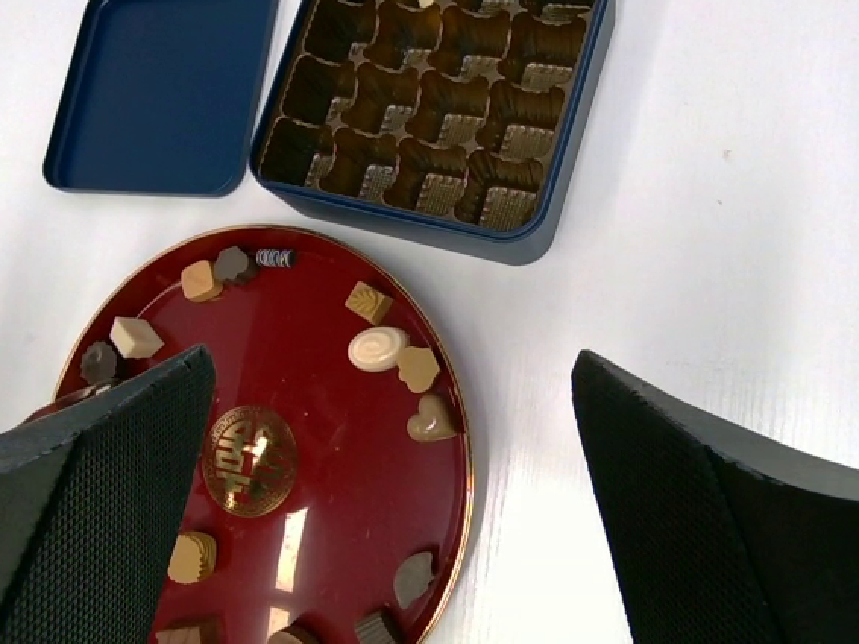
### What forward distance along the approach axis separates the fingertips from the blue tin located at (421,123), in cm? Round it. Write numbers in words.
Twenty-four centimetres.

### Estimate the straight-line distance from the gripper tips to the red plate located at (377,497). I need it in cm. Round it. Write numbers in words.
Twenty-three centimetres.

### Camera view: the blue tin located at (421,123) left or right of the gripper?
Right.

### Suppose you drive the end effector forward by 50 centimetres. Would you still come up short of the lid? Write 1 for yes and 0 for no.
0

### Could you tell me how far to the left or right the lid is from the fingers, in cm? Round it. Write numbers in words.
Nineteen centimetres left.

